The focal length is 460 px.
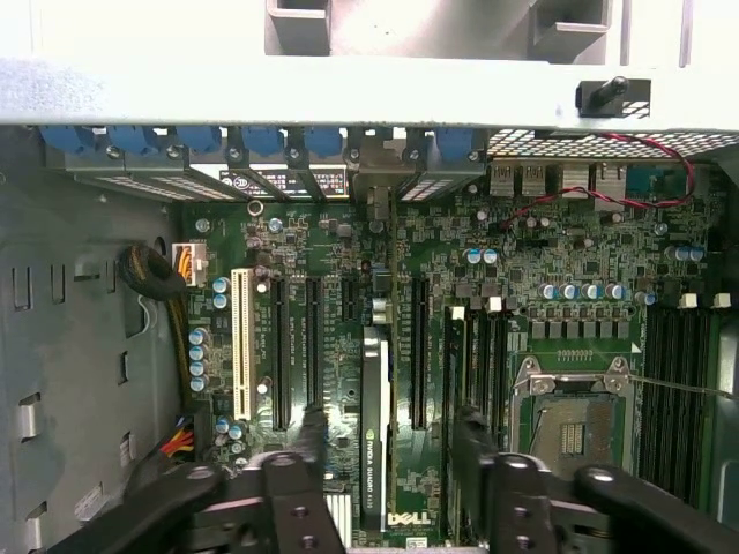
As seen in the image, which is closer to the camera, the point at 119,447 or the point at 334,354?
the point at 119,447

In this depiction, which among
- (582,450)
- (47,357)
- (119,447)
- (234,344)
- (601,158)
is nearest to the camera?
(47,357)

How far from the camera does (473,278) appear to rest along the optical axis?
269mm

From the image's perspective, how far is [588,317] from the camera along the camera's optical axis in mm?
272

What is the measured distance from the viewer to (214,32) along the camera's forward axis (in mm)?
266

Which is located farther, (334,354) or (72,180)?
(334,354)

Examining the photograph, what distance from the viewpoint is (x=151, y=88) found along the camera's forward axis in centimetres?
11.1

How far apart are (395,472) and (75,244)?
20.8cm

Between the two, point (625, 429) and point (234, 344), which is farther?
point (625, 429)

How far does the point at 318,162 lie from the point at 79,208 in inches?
3.79

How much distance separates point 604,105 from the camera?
116 mm

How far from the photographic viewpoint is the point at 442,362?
271mm

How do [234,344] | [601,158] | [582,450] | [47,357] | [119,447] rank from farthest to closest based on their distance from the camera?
[582,450] > [234,344] > [601,158] > [119,447] > [47,357]

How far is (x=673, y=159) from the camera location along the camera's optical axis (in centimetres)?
23.2

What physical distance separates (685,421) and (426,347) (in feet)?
0.553

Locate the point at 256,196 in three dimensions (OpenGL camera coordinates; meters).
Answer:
(-0.061, 0.046, -0.247)

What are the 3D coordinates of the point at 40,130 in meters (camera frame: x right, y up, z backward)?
(-0.101, 0.047, -0.138)

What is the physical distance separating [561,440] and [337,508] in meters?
0.143

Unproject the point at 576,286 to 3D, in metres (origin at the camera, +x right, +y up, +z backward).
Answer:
(0.124, -0.003, -0.269)

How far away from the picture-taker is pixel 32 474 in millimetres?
150

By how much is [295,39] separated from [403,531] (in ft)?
0.977

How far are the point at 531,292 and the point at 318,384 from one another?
13.8 cm

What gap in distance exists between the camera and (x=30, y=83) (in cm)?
11.1
